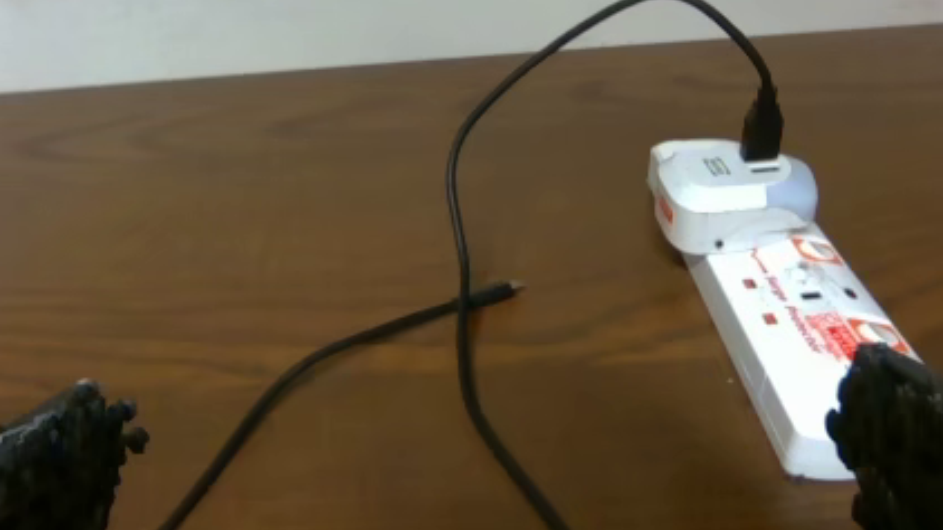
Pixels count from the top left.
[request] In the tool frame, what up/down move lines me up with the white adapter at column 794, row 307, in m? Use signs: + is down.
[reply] 0.104
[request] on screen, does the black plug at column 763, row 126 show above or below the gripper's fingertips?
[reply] above
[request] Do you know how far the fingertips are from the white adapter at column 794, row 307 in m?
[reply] 0.248
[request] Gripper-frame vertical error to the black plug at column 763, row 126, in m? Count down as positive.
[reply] 0.049
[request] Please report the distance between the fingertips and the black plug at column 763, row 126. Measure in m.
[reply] 0.285
